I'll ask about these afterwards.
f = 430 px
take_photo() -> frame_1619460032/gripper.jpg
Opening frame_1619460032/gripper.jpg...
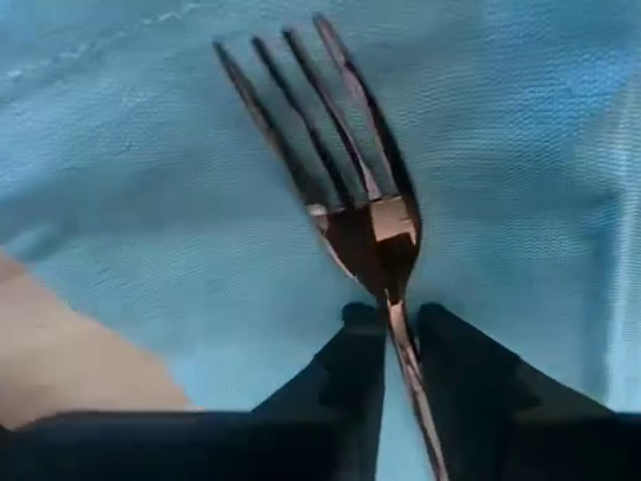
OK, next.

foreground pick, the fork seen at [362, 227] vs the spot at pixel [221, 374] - the fork seen at [362, 227]
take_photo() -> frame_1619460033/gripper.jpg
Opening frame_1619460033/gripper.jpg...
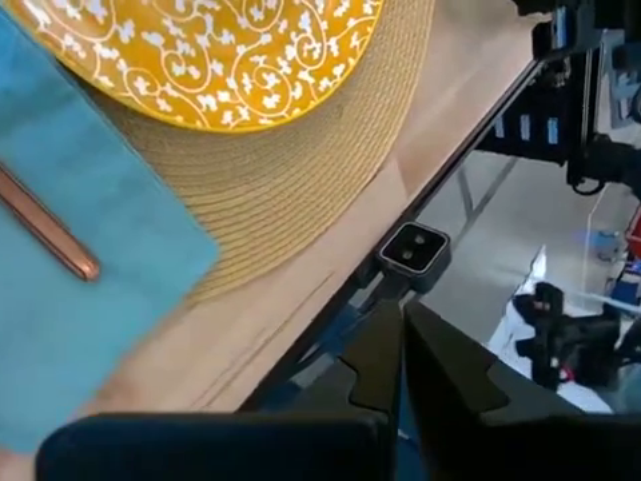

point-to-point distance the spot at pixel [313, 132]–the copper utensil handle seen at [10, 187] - 16.3 cm
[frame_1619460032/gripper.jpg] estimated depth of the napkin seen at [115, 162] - 9.1 cm
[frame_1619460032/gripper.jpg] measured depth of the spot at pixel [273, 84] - 8.1 cm
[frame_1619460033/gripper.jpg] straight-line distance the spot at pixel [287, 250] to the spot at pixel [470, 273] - 229.7 cm
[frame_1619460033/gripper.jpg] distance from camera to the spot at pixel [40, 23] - 15.9 cm
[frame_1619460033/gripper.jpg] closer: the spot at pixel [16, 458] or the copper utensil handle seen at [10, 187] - the copper utensil handle seen at [10, 187]
